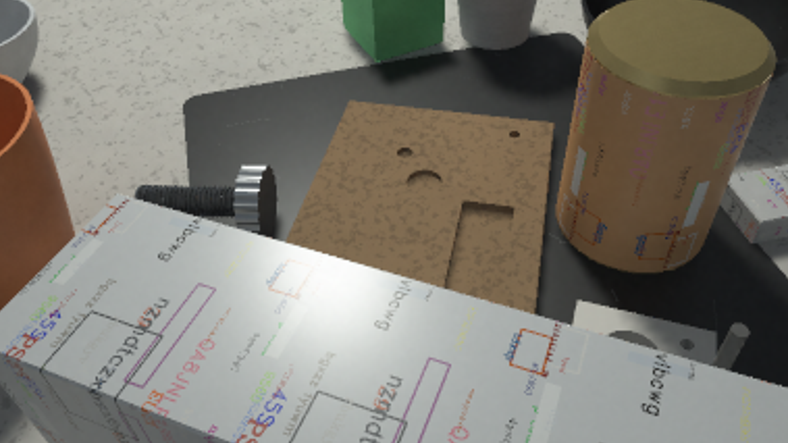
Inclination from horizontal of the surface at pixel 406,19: 90 deg
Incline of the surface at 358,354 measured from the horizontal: 0 deg
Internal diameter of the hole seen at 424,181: 0.019 m
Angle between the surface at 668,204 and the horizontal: 90 deg
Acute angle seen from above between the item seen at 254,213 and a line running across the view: 4 deg
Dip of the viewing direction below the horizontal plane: 46 deg
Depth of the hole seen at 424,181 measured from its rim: 0.004 m
